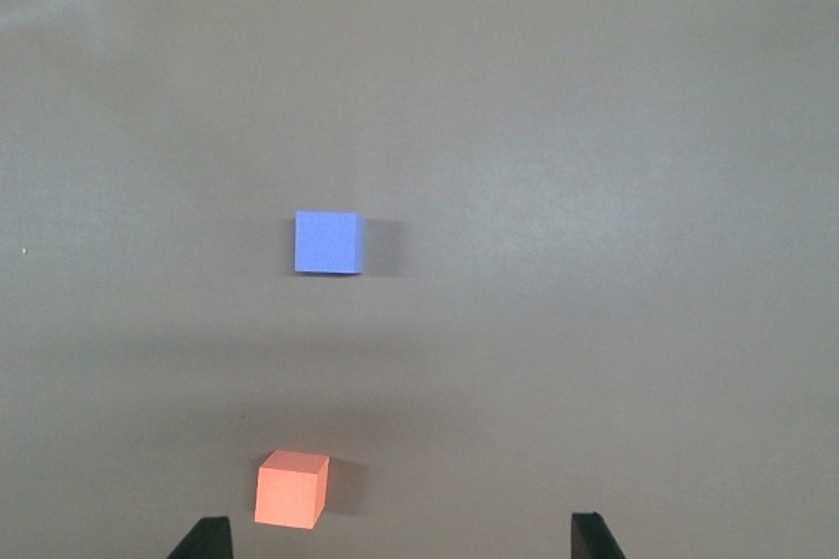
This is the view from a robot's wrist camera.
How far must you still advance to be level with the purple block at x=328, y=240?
16.4 inches
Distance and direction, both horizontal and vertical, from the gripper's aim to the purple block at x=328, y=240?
left by 3.7 inches / up by 3.4 inches
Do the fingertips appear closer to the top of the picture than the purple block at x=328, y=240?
no
